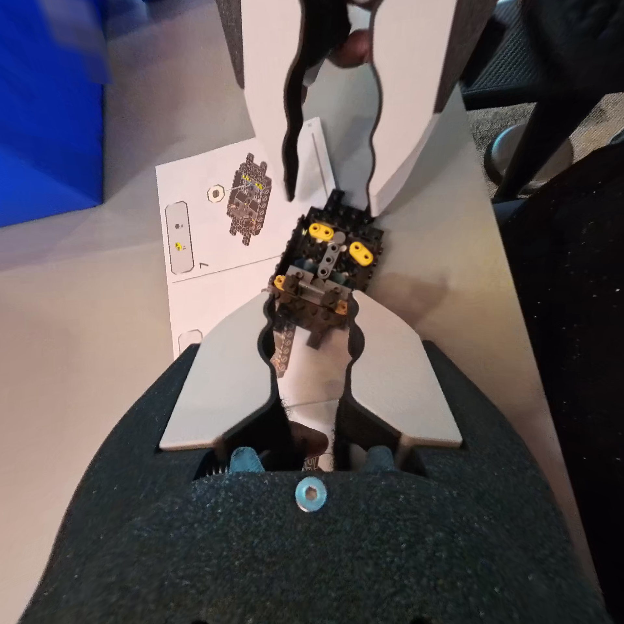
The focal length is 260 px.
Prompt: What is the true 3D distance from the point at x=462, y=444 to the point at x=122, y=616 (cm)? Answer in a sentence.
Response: The real-world distance between the point at x=462, y=444 and the point at x=122, y=616 is approximately 6.8 centimeters.

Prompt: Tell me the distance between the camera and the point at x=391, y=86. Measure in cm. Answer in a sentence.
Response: From the viewpoint of this photo, the point at x=391, y=86 is 10.4 centimeters away.

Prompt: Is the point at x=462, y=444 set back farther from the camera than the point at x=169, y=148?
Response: Nope.

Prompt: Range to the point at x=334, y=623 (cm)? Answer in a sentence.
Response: The camera sees the point at x=334, y=623 at a depth of 3.6 centimeters.

